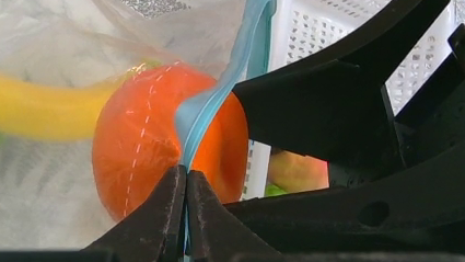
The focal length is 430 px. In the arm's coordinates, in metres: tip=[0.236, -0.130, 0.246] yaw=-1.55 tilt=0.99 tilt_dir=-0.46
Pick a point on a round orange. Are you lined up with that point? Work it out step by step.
Round orange: at (136, 139)
Going straight down, the gripper lands at: (41, 145)
Error right in the image ≈ -0.007 m, ignoring height (the point only appears right of the landing spot because of the viewpoint)
Error up in the image ≈ 0.012 m
Image right, in the arm's axes = (cos(yaw), sin(yaw)) = (cos(-1.55), sin(-1.55)) = (0.021, -1.000)
Image up, in the arm's axes = (-sin(yaw), cos(yaw)) = (1.000, 0.021)
Move = error right × image right + error up × image up = -0.007 × (0.021, -1.000) + 0.012 × (1.000, 0.021) = (0.012, 0.007) m
New position = tip + move = (0.236, -0.130) + (0.012, 0.007) = (0.248, -0.123) m
Distance to move = √(0.012² + 0.007²) = 0.014 m
Lined up (within 0.02 m)? 0.014 < 0.02, so yes
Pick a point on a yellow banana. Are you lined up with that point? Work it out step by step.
Yellow banana: at (7, 104)
Going straight down, the gripper lands at: (41, 145)
Error right in the image ≈ -0.024 m
Error up in the image ≈ 0.027 m
Image right, in the arm's axes = (cos(yaw), sin(yaw)) = (cos(-1.55), sin(-1.55)) = (0.021, -1.000)
Image up, in the arm's axes = (-sin(yaw), cos(yaw)) = (1.000, 0.021)
Move = error right × image right + error up × image up = -0.024 × (0.021, -1.000) + 0.027 × (1.000, 0.021) = (0.026, 0.025) m
New position = tip + move = (0.236, -0.130) + (0.026, 0.025) = (0.262, -0.105) m
Distance to move = √(0.026² + 0.025²) = 0.036 m
Lined up (within 0.02 m)? 0.036 ≥ 0.02, so no
